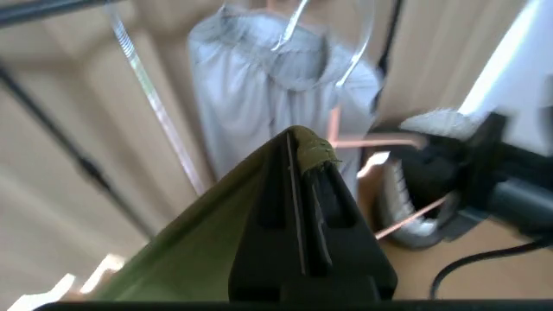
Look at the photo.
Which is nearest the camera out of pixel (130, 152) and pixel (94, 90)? pixel (94, 90)
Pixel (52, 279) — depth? 112.8 cm
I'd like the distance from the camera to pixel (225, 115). 74.5 cm
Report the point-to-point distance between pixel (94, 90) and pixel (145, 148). 22.5 cm
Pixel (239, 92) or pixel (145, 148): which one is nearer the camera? pixel (239, 92)
